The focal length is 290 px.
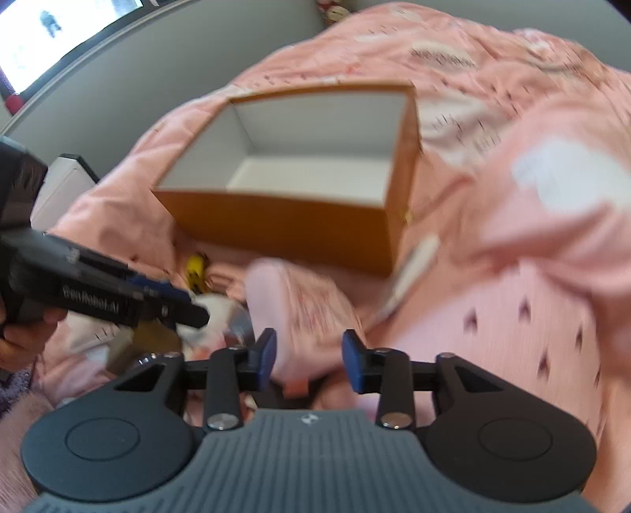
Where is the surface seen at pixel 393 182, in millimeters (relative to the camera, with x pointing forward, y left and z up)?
(251, -76, 75)

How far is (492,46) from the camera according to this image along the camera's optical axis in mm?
479

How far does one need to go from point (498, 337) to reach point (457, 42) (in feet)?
2.477

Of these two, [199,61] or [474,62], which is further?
[199,61]

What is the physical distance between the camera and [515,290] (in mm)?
163

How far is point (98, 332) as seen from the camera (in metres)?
0.272

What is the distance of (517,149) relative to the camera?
0.303 meters

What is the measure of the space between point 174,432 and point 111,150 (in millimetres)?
1597

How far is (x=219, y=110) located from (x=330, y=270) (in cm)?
31.8

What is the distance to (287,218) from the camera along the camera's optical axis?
28.1 centimetres

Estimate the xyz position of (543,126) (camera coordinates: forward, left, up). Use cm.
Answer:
(28.3, -33.3, 19.9)

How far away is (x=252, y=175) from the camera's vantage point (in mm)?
474

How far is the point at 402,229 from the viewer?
32.9cm

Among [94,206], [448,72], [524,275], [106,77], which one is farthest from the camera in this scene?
[106,77]

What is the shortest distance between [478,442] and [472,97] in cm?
50.4

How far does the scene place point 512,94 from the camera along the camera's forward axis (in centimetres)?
40.2

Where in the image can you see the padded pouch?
(292,311)

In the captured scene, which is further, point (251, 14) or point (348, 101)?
point (251, 14)
